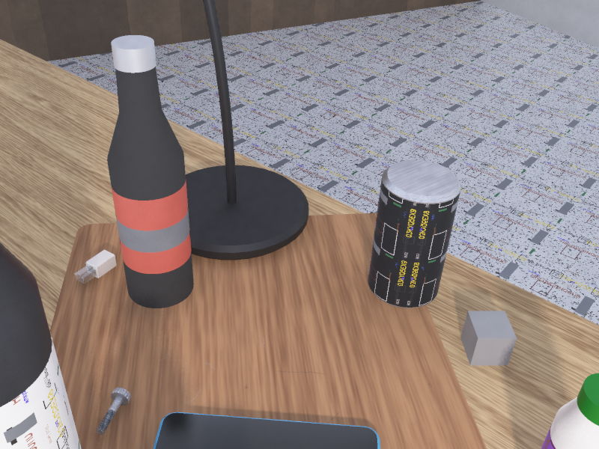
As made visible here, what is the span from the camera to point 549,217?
220.3 centimetres

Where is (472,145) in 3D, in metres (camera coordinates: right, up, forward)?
(0.719, 0.329, 2.619)

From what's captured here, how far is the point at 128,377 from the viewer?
495mm

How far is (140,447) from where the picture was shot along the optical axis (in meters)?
0.444

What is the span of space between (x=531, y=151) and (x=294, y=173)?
1010 mm

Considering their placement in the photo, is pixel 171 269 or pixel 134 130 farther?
pixel 171 269

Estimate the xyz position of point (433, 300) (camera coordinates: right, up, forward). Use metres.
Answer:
(0.124, -0.071, 0.583)

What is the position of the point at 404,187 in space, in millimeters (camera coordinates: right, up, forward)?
(85, 30, 511)

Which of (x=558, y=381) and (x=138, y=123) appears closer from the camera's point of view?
(x=138, y=123)

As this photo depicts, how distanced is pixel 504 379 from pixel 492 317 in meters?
0.050

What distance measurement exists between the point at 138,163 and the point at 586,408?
34.5cm

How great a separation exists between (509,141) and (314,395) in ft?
7.850

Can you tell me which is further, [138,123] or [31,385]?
[138,123]

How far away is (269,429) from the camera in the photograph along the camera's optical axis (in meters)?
0.451

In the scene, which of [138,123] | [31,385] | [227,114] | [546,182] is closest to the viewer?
[31,385]

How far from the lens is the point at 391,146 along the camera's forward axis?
8.482 feet

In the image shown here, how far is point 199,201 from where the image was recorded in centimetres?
66.8

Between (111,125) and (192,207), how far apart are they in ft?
0.848

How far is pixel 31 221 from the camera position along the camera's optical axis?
658 mm

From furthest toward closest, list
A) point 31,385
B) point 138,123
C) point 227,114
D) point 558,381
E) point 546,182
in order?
point 546,182 > point 227,114 > point 558,381 > point 138,123 > point 31,385

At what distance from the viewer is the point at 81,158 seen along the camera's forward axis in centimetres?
76.9

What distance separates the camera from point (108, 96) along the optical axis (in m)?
0.917

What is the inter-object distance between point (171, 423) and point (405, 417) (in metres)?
0.173
